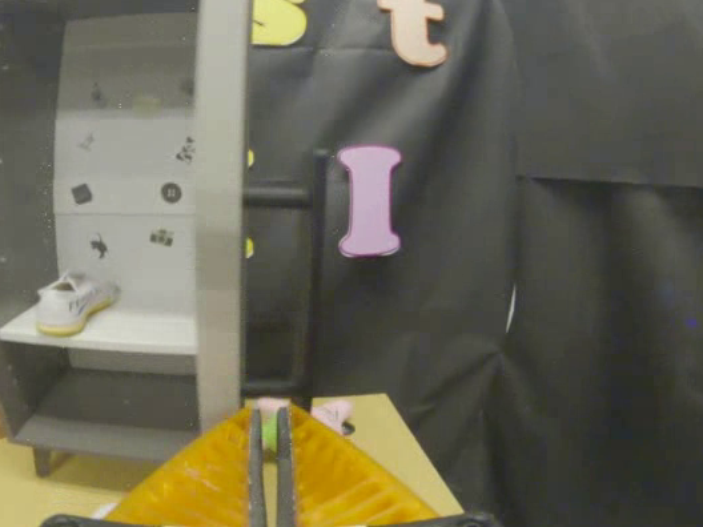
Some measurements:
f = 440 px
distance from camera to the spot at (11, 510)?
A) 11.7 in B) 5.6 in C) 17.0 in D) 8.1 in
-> D) 8.1 in
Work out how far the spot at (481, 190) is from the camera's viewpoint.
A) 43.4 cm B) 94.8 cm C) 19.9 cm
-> B) 94.8 cm
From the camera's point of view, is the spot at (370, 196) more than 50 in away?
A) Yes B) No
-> B) No
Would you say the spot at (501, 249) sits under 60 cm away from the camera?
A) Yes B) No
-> B) No
